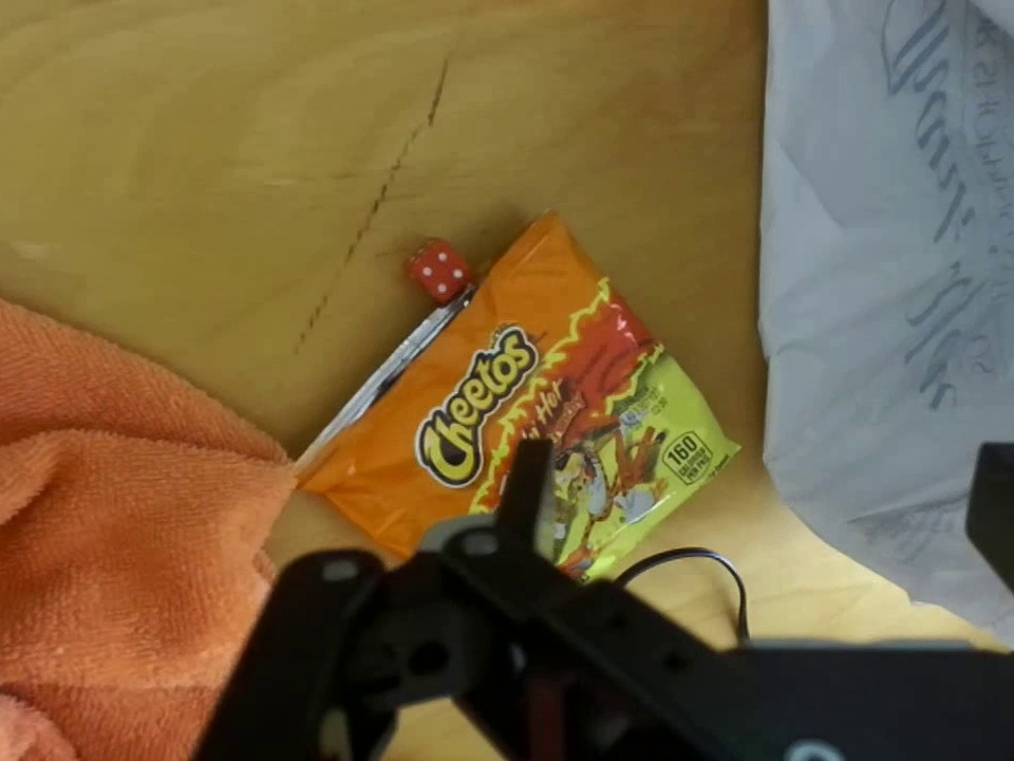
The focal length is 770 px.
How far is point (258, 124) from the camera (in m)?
0.229
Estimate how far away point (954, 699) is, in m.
0.087
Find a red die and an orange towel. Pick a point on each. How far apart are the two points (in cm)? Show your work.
Red die: at (438, 270), depth ≈ 25.1 cm
Orange towel: at (82, 506), depth ≈ 19.9 cm
Gap in the image plane ≈ 10.5 cm
Depth gap = 25.1 - 19.9 = 5.2 cm
Straight-line distance = √(gap in the image plane² + depth gap²) = √(10.5² + 5.2²) = 11.7 cm
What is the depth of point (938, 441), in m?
0.350
